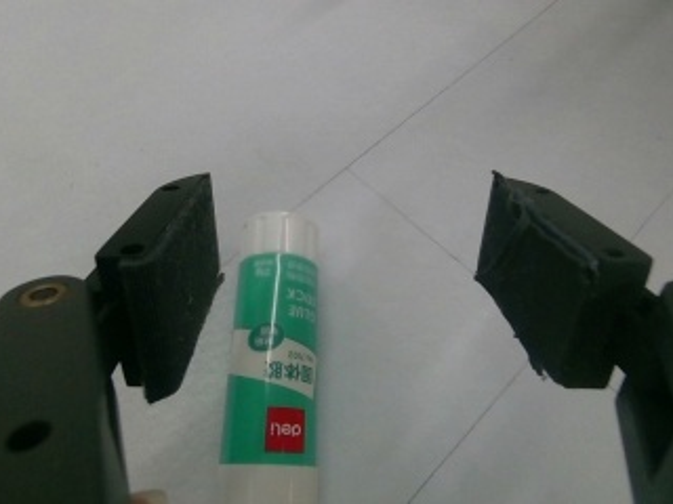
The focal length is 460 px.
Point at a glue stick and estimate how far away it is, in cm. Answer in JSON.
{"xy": [268, 446], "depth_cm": 11.0}
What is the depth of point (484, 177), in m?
0.173
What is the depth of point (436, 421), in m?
0.135
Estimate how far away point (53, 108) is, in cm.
19.4
